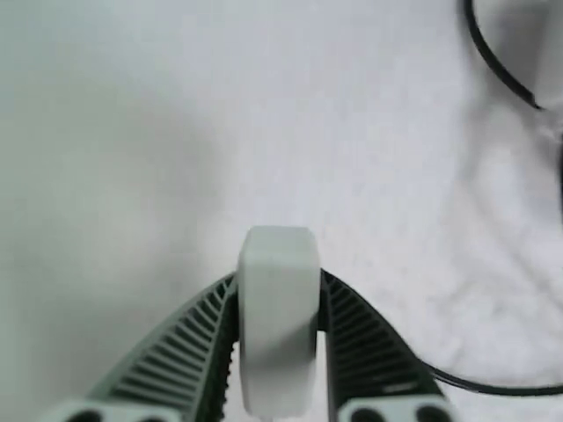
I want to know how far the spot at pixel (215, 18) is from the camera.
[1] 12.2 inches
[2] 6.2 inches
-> 2
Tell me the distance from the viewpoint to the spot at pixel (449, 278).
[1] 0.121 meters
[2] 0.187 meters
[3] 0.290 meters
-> 2
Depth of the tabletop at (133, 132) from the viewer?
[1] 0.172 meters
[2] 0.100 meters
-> 1
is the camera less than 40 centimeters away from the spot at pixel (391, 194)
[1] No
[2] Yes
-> 2
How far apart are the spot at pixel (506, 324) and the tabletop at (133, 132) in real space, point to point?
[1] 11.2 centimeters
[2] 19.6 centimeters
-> 2
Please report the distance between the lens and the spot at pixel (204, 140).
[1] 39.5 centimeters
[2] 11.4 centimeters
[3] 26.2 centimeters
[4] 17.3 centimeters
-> 4
